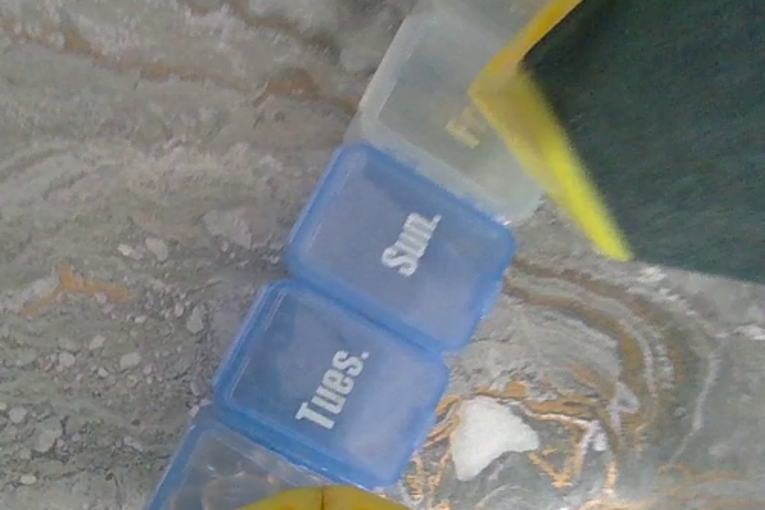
the pill organizer at <413, 258>_width:
27 mm.
the pill box at <219, 472> camera distance:
117 mm.
length estimate for the pill organizer at <413, 258>:
40 mm.
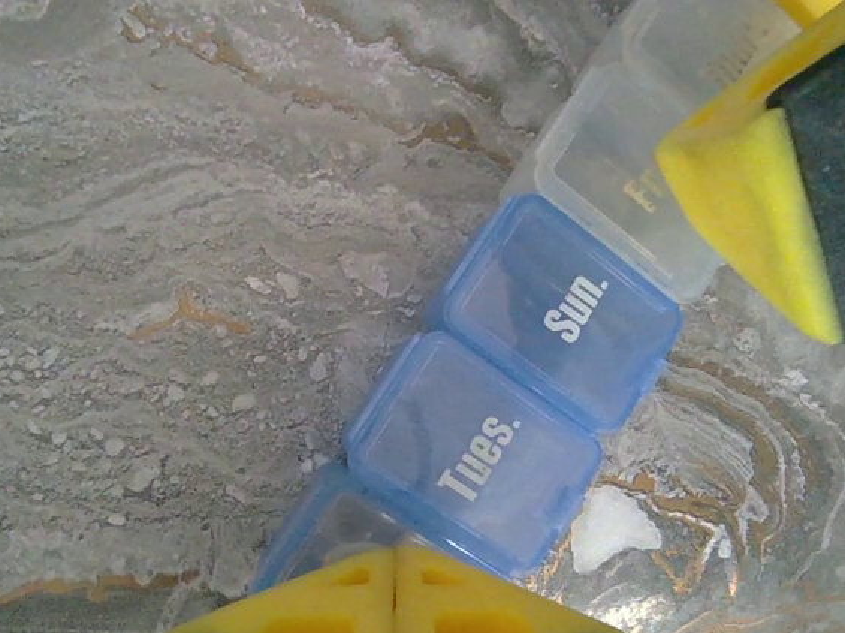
the pill organizer at <539, 298> camera distance:
99 mm.
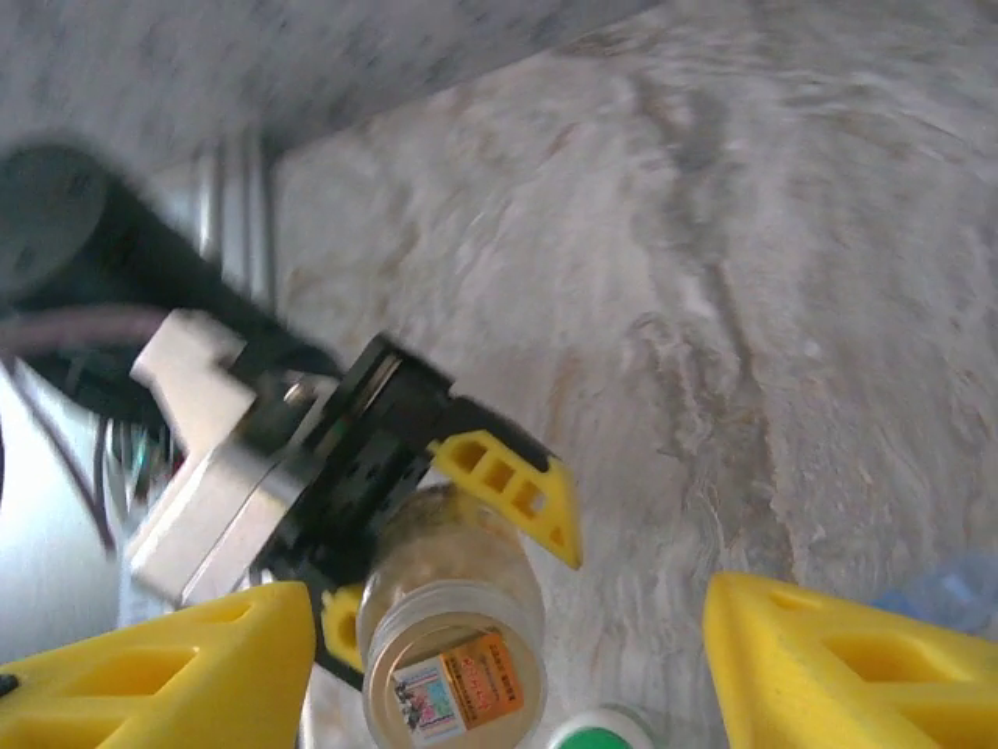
the labelled jar at <452, 604> camera distance:
130 mm.
